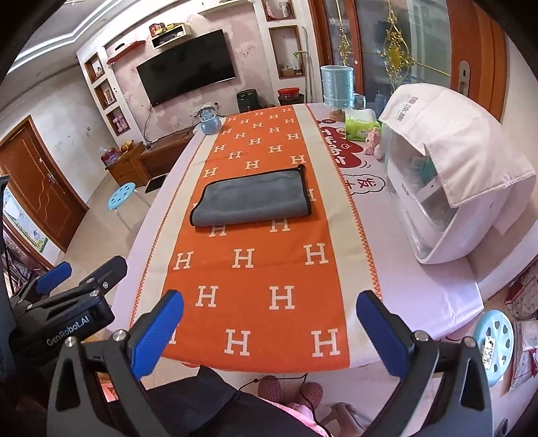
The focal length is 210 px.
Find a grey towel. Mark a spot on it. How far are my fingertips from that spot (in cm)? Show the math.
Where the fingertips would meet: pixel (271, 287), depth ≈ 12.9 cm
Grey towel: pixel (275, 195), depth ≈ 50.5 cm
Forward = object depth − fingertip depth = 50.5 − 12.9 = 37.6 cm
Right of the fingertips ≈ 1.3 cm
Down from the fingertips ≈ -12.5 cm
Straight-line distance = √(forward² + right² + down²) = √(37.6² + 1.3² + (-12.5)²) = 39.6 cm
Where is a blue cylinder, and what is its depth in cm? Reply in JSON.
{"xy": [337, 78], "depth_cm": 61.2}
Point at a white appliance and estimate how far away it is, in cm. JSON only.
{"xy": [423, 134], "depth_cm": 22.1}
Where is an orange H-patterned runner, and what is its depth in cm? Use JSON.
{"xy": [269, 293], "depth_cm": 36.6}
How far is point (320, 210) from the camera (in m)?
0.469
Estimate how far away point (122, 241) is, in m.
1.723
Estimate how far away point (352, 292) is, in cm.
33.5
